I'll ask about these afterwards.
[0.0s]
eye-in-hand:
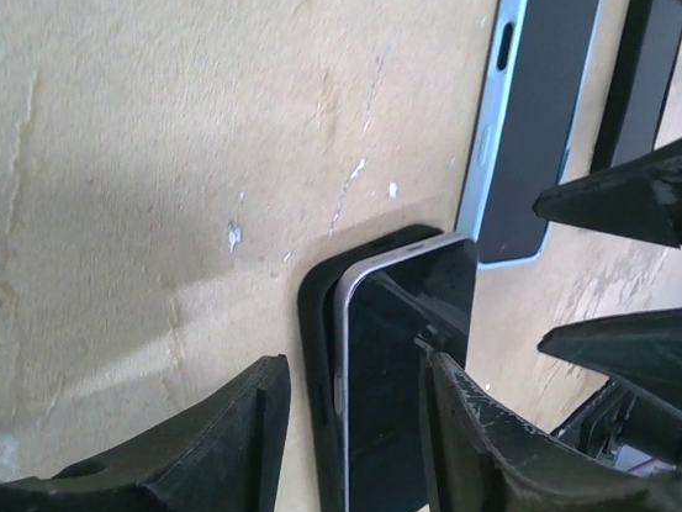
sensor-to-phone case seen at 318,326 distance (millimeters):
187
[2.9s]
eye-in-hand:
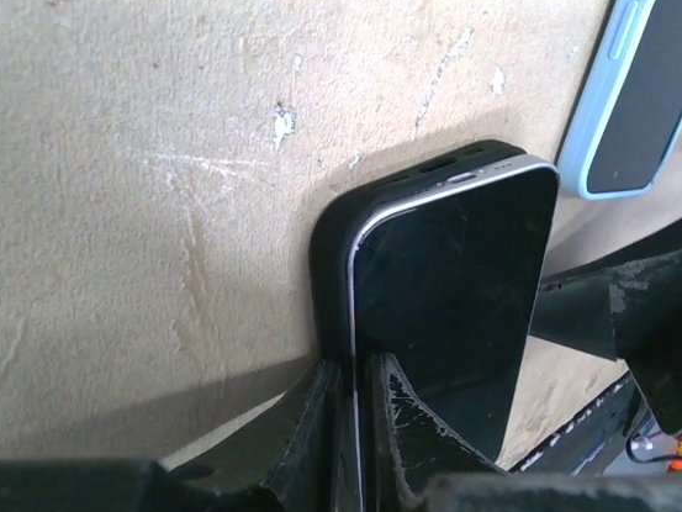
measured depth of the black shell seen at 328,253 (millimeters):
127
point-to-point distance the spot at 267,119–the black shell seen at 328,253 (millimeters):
35
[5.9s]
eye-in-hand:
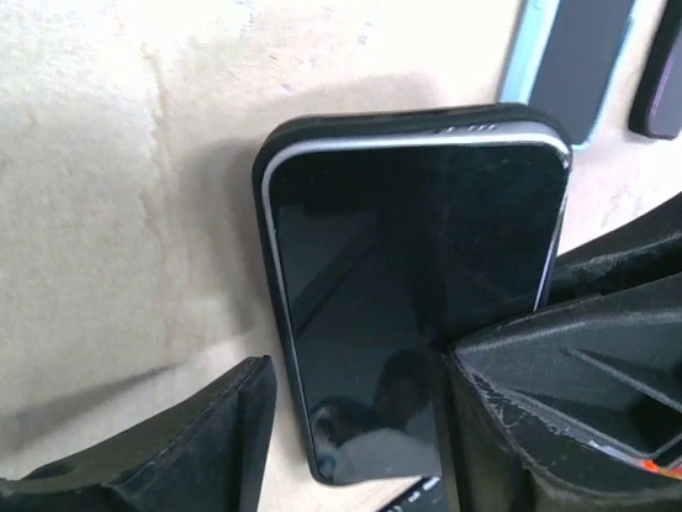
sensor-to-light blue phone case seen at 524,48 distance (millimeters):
195
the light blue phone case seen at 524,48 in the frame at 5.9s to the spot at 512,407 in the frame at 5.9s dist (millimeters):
149
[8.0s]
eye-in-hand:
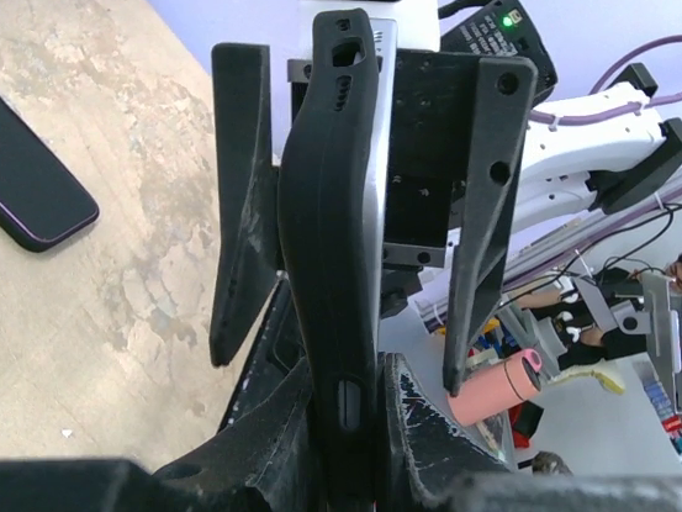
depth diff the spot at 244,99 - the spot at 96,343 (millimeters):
-172
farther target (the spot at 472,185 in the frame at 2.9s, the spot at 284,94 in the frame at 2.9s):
spot at 472,185 in the frame at 2.9s
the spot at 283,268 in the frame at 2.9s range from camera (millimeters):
128
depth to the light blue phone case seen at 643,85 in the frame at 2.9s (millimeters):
177
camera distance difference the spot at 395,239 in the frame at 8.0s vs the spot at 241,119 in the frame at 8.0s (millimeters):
41
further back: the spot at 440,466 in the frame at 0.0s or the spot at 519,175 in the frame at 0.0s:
spot at 519,175 in the frame at 0.0s
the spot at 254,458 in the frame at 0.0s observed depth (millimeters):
107
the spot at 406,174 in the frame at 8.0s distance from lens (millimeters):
229
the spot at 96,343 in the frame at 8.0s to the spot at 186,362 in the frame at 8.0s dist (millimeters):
78
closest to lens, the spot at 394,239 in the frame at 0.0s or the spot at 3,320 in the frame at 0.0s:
spot at 3,320 in the frame at 0.0s
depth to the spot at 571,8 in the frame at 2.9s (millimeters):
154
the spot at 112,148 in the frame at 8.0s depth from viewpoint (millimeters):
504
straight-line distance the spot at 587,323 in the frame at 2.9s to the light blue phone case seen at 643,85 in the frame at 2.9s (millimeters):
89
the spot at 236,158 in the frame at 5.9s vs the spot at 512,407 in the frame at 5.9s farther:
spot at 236,158 in the frame at 5.9s
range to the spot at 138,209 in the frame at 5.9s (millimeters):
129
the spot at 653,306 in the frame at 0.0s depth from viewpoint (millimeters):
541
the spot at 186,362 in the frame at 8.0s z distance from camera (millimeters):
441
